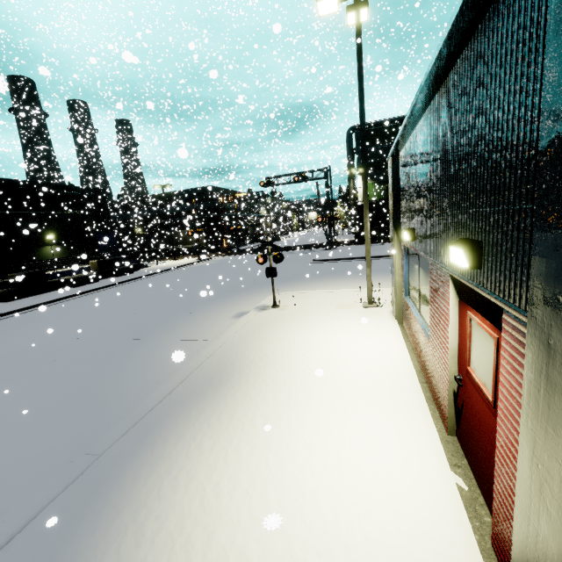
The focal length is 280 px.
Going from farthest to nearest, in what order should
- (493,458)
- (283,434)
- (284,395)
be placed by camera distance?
(284,395) → (283,434) → (493,458)

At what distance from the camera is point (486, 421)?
3119mm

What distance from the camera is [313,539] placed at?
2.93 m

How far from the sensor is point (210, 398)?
564cm

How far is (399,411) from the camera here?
4.70 meters

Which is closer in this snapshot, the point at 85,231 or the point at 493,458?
the point at 493,458

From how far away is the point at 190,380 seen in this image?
640 cm

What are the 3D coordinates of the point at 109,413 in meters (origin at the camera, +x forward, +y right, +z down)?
(5.95, -3.63, 2.80)

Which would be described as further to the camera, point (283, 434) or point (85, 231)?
point (85, 231)

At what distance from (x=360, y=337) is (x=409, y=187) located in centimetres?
401

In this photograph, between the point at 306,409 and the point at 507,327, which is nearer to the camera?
the point at 507,327

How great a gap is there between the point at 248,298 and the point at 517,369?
12972 millimetres

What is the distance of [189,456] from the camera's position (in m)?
4.21

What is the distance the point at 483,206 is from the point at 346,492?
139 inches

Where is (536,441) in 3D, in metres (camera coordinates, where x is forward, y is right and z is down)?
(1.62, 1.47, 0.92)

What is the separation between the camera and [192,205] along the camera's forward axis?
159 feet

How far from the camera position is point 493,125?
2402 mm

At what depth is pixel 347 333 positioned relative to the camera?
8.15 meters

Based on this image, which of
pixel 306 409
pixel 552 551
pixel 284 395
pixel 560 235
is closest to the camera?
pixel 560 235

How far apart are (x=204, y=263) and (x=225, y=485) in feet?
103

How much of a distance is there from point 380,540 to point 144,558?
8.02 ft

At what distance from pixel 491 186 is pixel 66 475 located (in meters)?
6.35

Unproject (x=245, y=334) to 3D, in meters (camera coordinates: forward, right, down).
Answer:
(8.90, -1.13, 1.68)
